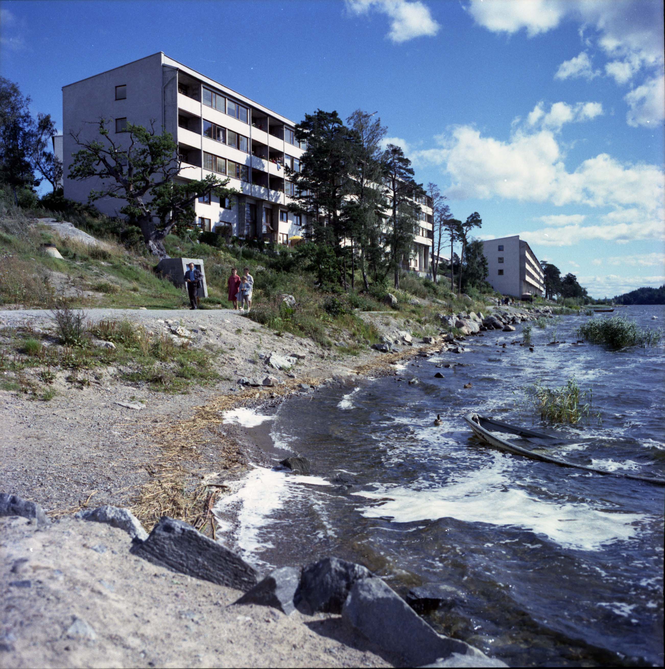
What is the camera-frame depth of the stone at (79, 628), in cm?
262.1
